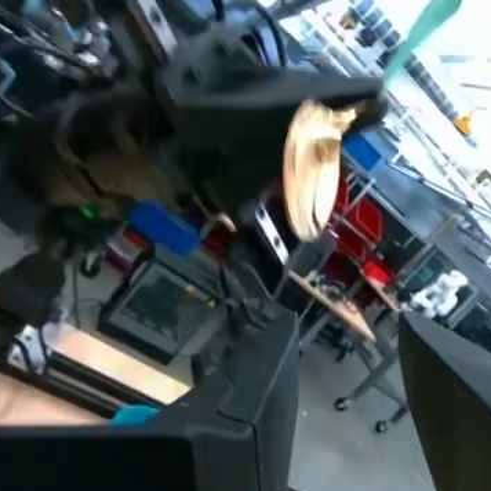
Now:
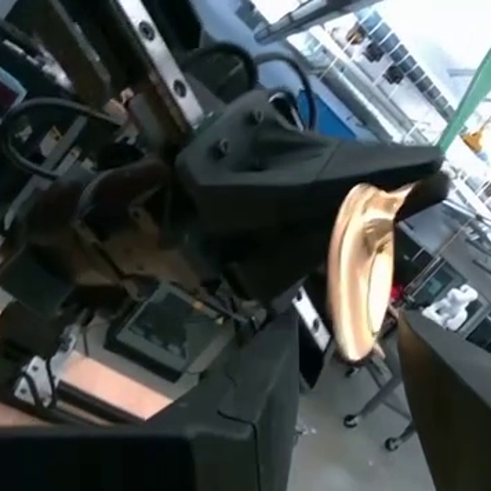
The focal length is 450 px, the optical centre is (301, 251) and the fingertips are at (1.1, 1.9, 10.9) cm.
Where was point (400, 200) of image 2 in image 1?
[347, 122]
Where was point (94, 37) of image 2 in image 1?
out of view
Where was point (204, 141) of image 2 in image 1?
[180, 68]
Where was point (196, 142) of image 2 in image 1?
[172, 69]
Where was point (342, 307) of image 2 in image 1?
[297, 202]
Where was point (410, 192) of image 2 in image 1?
[356, 115]
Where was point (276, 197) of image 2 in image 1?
[243, 118]
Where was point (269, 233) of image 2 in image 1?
[236, 151]
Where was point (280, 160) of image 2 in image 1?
[246, 86]
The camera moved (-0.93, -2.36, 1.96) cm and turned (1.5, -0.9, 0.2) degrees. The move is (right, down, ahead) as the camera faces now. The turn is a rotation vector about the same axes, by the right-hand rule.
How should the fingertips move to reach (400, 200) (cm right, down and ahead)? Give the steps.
Same point in image 1: (347, 122)
Lens distortion: small
Without the rotation = (347, 122) rotated by (-1.5, 0.9, -0.2) degrees = (353, 134)
Shift in y = 134 - 200 = -66 px
Pixels from centre = 134 - 251 = -117 px
Depth = (focal length × move down - pixels from centre × move ahead) / shift = (450 × (-2.36) - (-117) × 1.96) / (-66) = (-1062 - (-229.32)) / (-66) = -832.68 / (-66) = 12.6 cm
Right of the camera = (x - centre x) × depth / focal length = (400 - 301) × 12.6 / 450 = 2.8 cm
Down from the camera = (y - centre y) × depth / focal length = (200 - 251) × 12.6 / 450 = -1.4 cm
From the fingertips = (right, down, depth) - fingertips = (2.8, -1.4, 12.6) - (1.1, 1.9, 10.9) = (1.7, -3.3, 1.7) cm
Would the fingertips close on that exact spot? no
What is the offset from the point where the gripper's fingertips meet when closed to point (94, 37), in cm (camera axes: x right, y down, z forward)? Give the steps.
Same point in image 1: out of view, so can't triangulate
Depth by eye ≈ 15.4 cm
Right of the camera = (x - centre x) × depth / focal length = (94 - 301) × 15.4 / 450 = -7.1 cm
Down from the camera = (y - centre y) × depth / focal length = (37 - 251) × 15.4 / 450 = -7.3 cm
From the fingertips = (right, down, depth) - fingertips = (-7.1, -7.3, 15.4) - (1.1, 1.9, 10.9) = (-8.2, -9.2, 4.5) cm
Would the fingertips close on that exact spot? no
